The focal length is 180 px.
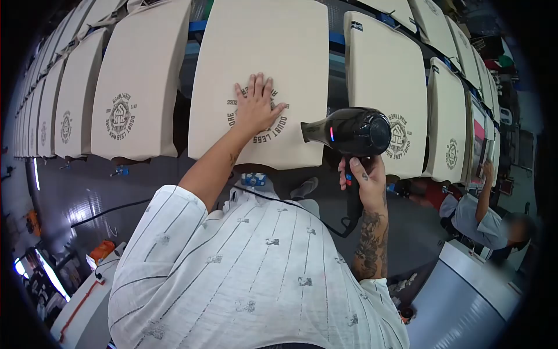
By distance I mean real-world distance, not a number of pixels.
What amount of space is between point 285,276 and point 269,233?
0.303 ft

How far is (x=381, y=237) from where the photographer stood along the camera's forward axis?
0.985 ft

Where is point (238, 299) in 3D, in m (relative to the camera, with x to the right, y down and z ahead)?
(-0.041, 0.133, 0.154)

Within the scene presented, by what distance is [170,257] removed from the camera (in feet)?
0.593

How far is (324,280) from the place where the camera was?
0.742 ft

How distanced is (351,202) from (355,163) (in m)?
0.085

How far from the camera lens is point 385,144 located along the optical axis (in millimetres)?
237

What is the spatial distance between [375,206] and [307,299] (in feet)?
0.647

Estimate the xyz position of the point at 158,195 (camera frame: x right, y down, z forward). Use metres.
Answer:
(-0.212, 0.035, 0.268)

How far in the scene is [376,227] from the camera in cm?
29.8

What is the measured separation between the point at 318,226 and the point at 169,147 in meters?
0.514

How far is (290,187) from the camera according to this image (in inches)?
54.45

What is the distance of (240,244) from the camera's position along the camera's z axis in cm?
25.1

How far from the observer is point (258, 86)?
44.3cm

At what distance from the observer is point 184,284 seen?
0.496ft

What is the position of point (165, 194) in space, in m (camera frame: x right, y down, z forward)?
(-0.196, 0.034, 0.272)

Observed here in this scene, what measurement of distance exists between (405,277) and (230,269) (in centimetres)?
307.4
